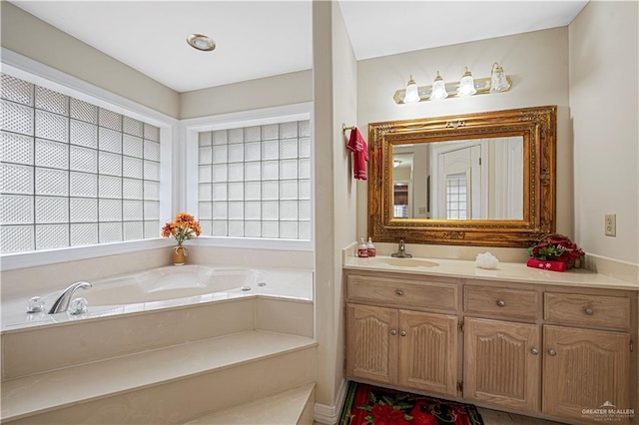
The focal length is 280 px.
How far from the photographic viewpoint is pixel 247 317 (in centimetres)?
197

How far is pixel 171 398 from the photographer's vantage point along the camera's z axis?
142 cm

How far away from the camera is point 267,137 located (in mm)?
3043

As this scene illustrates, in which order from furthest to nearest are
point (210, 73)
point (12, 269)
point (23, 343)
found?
1. point (210, 73)
2. point (12, 269)
3. point (23, 343)

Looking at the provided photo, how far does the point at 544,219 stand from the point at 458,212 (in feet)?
1.84

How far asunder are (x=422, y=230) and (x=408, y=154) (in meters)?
0.66

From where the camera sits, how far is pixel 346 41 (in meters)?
2.07

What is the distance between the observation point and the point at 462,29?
2051mm

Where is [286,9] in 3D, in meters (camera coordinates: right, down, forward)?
(-0.23, -1.38, 1.88)

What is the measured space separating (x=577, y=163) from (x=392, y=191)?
1254 millimetres

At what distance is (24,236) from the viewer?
2.00m

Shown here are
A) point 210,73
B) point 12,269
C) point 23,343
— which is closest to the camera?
point 23,343

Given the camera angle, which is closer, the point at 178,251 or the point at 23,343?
the point at 23,343

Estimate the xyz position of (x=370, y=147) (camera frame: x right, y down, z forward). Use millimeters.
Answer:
(449, -571, 2418)

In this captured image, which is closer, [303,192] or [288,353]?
[288,353]

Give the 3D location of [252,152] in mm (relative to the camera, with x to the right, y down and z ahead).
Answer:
(-754, -675, 3098)

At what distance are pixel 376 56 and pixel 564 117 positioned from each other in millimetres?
1490

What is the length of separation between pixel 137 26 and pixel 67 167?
125cm

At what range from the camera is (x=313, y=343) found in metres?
1.71

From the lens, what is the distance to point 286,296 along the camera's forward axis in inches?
75.7

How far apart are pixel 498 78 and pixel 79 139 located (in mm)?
3398

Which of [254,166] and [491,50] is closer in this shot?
[491,50]

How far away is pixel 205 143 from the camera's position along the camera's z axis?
3.26m
